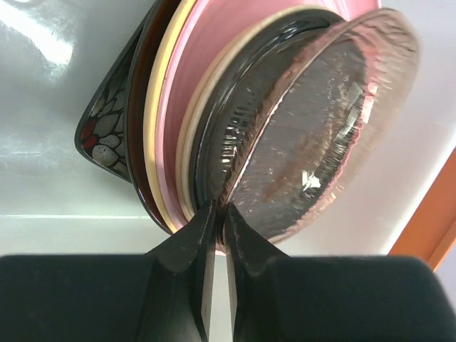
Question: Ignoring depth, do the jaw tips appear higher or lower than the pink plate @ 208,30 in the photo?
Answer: lower

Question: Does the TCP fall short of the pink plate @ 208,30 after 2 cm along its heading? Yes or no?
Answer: yes

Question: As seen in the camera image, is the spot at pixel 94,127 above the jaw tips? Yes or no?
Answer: yes

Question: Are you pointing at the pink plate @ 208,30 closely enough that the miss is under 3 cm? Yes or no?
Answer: no

